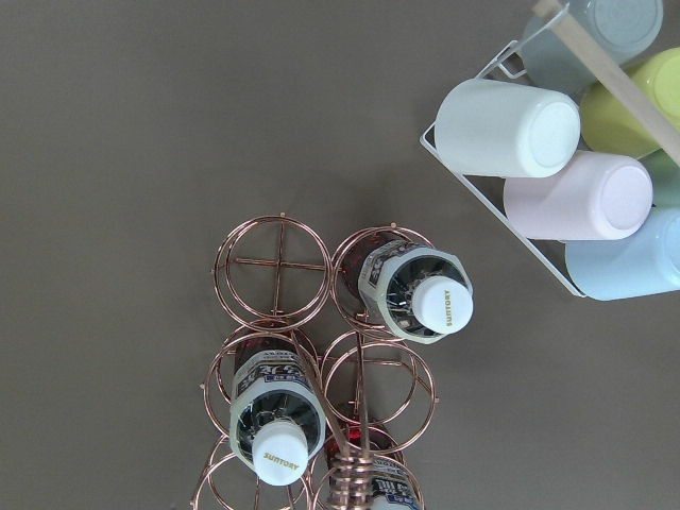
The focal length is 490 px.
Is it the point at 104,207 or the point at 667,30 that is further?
the point at 667,30

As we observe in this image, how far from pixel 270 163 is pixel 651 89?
0.312 meters

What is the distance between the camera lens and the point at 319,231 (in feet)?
1.574

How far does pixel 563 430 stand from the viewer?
19.94 inches

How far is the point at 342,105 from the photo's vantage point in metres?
0.477

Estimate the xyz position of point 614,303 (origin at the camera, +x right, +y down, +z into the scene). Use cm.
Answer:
(28.1, 4.7, 50.6)

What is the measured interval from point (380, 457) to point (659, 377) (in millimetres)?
328

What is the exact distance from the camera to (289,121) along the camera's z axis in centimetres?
47.3

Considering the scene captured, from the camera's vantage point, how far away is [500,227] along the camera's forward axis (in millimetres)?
494

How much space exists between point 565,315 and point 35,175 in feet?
1.738

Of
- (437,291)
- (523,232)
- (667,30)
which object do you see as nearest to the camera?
(437,291)

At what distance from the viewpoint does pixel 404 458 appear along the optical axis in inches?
19.18

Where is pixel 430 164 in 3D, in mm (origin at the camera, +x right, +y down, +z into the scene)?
(89, -92, 486)

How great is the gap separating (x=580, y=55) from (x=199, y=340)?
0.391 m

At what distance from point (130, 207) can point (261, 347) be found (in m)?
0.194

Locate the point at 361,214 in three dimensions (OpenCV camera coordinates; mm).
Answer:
(21, -43, 482)

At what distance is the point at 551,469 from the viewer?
0.507m

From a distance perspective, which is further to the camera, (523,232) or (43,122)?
(43,122)

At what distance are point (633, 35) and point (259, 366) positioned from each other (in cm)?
33.9

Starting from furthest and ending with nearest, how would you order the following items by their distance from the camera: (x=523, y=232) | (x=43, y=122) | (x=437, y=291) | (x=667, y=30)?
(x=667, y=30) > (x=43, y=122) > (x=523, y=232) > (x=437, y=291)

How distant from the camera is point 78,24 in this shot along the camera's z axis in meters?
0.453

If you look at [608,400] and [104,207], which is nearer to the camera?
[104,207]

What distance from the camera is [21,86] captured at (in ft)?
1.479
